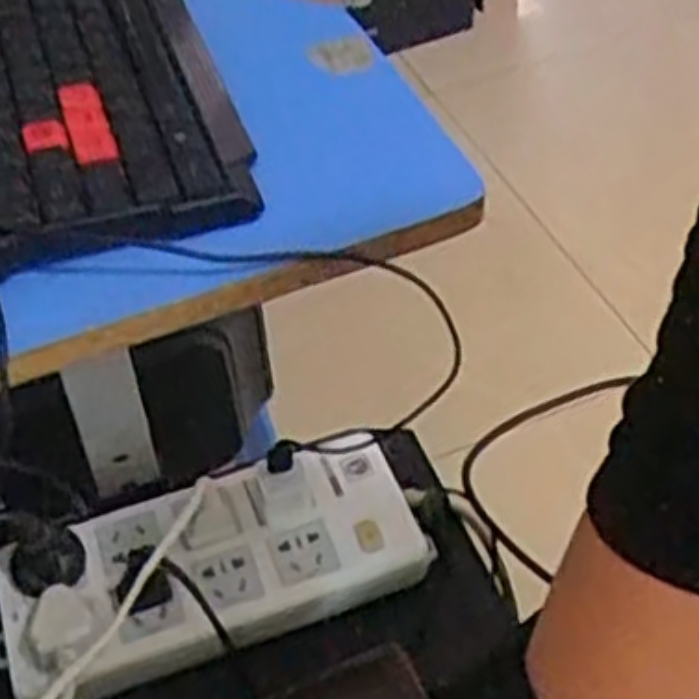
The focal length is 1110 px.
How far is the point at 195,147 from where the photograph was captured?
476 mm

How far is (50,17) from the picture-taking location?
1.773 ft

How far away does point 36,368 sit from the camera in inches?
17.10

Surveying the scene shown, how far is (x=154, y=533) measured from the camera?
2.066 ft

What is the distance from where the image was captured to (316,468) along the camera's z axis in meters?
0.622

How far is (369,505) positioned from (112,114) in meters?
0.270

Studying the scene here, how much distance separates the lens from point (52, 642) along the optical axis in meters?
0.564

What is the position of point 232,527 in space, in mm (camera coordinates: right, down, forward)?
(-65, 98, 629)

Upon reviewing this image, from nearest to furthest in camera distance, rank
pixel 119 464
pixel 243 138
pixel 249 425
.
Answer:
pixel 243 138
pixel 119 464
pixel 249 425

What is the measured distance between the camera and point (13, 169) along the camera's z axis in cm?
45.9

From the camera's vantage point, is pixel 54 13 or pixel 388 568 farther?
pixel 388 568

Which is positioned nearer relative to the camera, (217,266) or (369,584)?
(217,266)

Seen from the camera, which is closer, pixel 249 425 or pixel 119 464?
pixel 119 464

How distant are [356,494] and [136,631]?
0.464ft

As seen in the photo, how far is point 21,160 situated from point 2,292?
60mm

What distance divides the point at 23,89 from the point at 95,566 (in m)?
0.258

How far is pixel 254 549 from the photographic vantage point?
620 millimetres

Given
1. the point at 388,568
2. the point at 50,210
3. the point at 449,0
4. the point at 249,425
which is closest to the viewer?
the point at 50,210

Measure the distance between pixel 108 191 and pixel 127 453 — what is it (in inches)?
10.49

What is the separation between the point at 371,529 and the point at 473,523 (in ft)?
0.221

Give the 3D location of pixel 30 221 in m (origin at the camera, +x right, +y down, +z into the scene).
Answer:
(-0.129, -0.051, 0.444)

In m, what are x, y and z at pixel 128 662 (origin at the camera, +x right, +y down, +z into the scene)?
(-0.112, 0.158, 0.583)

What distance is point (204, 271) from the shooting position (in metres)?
0.450
